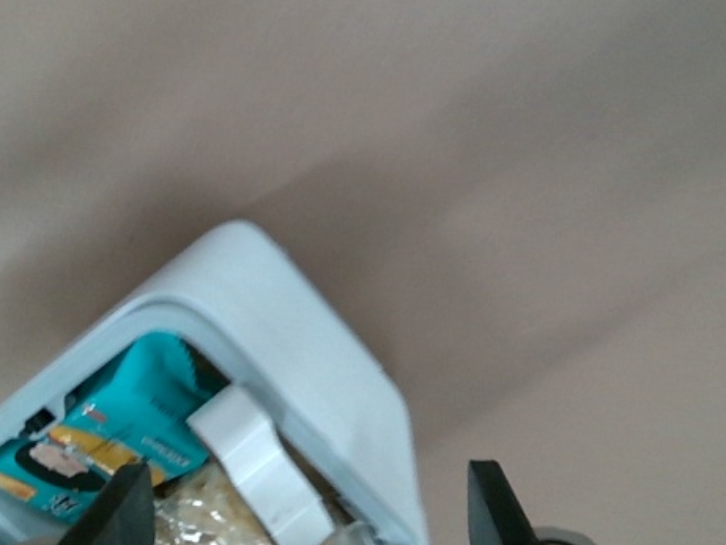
(1) depth of the white bent strip at <255, 482>
Solution: 18.3 cm
(2) From the camera's point of view, how much farther is the point at <594, 350> than the point at <189, 479>?
Solution: 9.0 cm
(3) farther from camera: the point at <172, 300> or the point at <344, 381>?
Solution: the point at <344, 381>
(4) Please report the distance between the lens and the point at <462, 88>.
Solution: 26.3 cm
(5) how far is it the white bent strip at <255, 482> to the point at <462, 88>
Solution: 18.0 cm
(6) Which is nearer to the camera, would you say: the point at <662, 460> or the point at <637, 183>?
Solution: the point at <637, 183>
